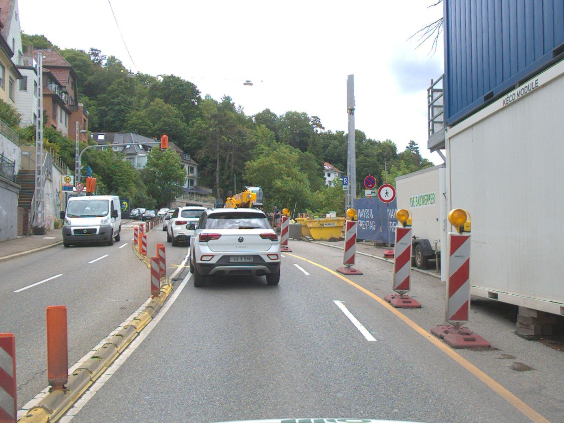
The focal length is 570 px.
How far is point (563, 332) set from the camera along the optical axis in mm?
7385

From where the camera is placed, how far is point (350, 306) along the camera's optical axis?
9258 millimetres

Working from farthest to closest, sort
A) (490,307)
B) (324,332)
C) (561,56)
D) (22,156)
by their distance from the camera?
(22,156), (490,307), (324,332), (561,56)

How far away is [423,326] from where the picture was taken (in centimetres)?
737

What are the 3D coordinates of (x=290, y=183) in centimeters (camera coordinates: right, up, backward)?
(105, 334, -7006)

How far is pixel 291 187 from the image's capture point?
7047 centimetres

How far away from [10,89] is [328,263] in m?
42.0

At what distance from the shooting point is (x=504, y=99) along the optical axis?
26.0 feet

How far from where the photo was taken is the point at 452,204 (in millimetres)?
10077

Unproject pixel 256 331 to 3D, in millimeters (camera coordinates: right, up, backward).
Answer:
(-324, -1465, -7317)

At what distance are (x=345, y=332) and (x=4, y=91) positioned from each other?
47419mm

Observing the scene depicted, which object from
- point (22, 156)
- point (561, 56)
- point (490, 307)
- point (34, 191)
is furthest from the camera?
point (22, 156)

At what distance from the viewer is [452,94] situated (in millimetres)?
10188

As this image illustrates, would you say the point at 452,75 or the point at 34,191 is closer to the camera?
the point at 452,75

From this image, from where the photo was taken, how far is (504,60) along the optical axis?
7.95m

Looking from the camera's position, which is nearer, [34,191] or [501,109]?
[501,109]

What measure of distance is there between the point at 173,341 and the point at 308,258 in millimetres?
11328

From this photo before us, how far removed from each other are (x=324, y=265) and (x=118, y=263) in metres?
6.30

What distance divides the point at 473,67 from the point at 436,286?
459cm

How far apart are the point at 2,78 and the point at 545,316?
161 feet

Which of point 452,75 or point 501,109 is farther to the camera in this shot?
point 452,75

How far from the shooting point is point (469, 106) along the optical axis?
9297 millimetres

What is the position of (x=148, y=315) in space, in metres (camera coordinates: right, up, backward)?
(-1.88, -1.40, -8.09)
